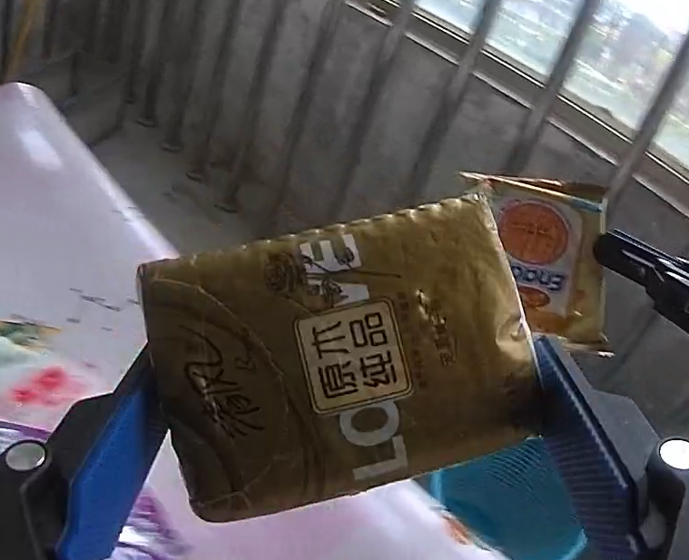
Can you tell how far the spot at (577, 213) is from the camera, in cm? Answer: approximately 29.6 cm
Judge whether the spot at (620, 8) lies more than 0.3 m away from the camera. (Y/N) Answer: Y
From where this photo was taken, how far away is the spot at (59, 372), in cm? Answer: approximately 31.1 cm
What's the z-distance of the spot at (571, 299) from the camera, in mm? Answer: approximately 297 mm
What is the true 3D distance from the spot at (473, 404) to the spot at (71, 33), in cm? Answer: approximately 186.1 cm
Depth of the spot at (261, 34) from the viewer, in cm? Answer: approximately 113.8 cm
